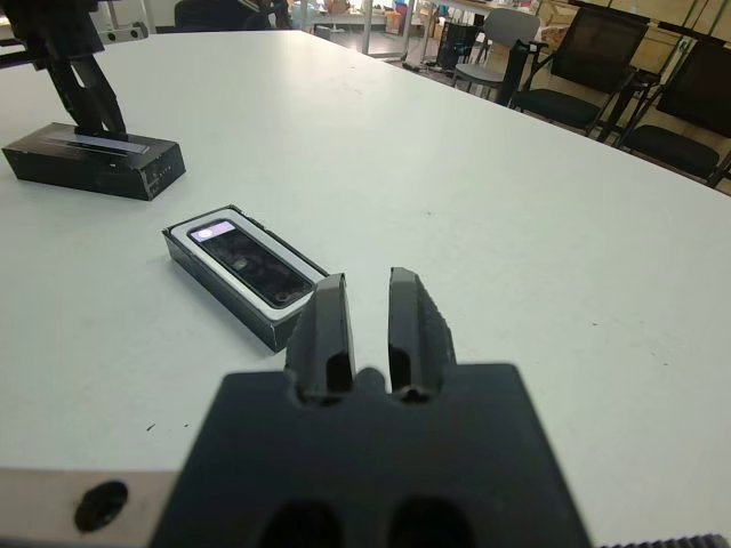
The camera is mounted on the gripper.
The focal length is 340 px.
Estimate the camera's range to the spot at pixel column 151, row 273. Reply in plain English.
=> About 21 centimeters from the camera.
what depth is the spot at pixel column 701, row 114 at
Reply in plain English.
=> The spot at pixel column 701, row 114 sits about 182 centimeters away.
What is the direct line distance between the spot at pixel column 367, row 303 and the spot at pixel column 651, row 383? Reply in plain English.
=> ~18 centimeters
